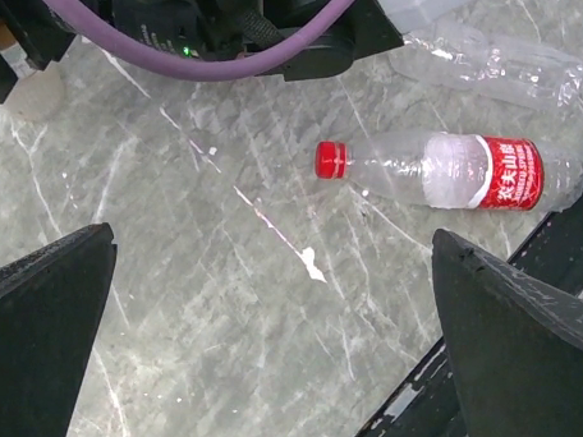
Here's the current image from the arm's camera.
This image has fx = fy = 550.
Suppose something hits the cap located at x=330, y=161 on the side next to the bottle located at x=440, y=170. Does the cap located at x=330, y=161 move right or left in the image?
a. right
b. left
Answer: b
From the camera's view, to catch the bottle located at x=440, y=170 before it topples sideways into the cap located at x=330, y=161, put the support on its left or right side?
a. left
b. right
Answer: a
